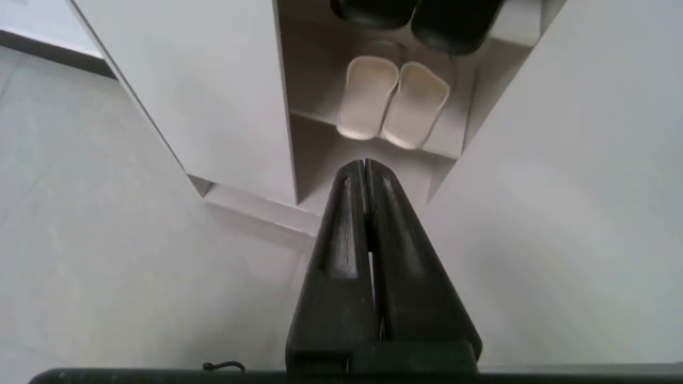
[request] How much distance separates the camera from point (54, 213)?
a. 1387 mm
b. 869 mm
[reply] b. 869 mm
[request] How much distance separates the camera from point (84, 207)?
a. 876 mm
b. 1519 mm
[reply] a. 876 mm
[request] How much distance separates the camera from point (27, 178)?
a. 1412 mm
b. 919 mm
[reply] b. 919 mm
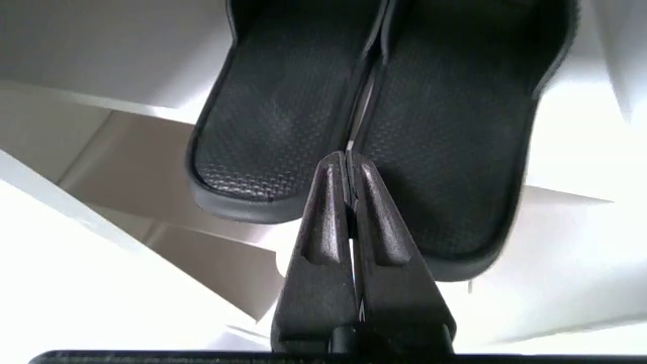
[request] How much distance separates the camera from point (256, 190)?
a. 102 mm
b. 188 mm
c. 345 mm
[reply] b. 188 mm
